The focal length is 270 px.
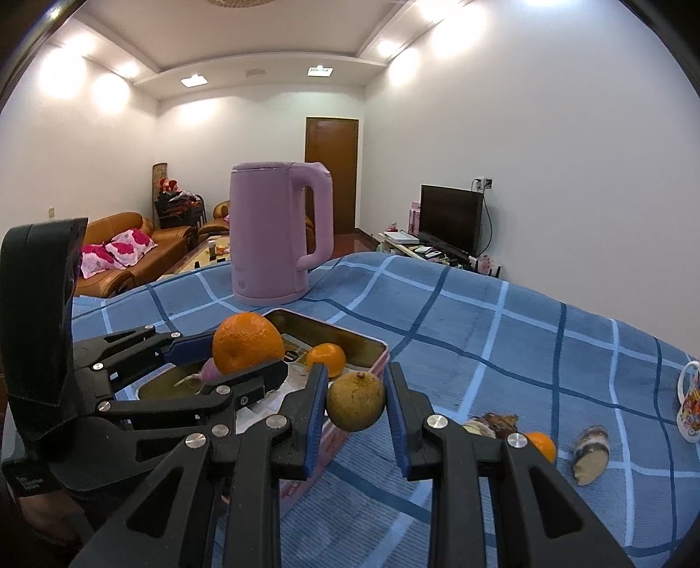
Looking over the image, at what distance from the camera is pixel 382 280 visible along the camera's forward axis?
1.454ft

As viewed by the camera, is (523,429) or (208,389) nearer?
(208,389)

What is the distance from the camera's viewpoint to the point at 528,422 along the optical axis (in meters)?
0.210

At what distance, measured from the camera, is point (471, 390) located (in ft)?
0.835

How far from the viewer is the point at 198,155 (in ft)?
11.010

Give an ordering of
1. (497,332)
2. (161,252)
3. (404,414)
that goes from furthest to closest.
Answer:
(161,252)
(497,332)
(404,414)

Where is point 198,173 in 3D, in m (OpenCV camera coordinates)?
(-2.523, -2.083, 3.475)

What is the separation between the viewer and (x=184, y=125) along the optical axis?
3058mm

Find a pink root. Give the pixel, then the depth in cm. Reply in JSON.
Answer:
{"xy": [206, 370], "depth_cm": 21.0}

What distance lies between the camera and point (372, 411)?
0.337ft

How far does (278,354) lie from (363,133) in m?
4.711

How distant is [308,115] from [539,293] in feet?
14.953

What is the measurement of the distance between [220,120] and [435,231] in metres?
3.851

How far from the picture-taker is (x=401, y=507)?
0.145 meters

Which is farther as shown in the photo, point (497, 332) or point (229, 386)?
point (497, 332)

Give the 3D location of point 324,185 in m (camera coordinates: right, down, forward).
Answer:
(-0.042, -0.166, 0.360)

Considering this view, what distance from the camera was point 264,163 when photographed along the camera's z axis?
1.126 ft

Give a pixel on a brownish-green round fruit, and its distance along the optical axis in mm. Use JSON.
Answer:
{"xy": [355, 401], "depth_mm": 102}

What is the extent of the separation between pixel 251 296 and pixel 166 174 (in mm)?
4576
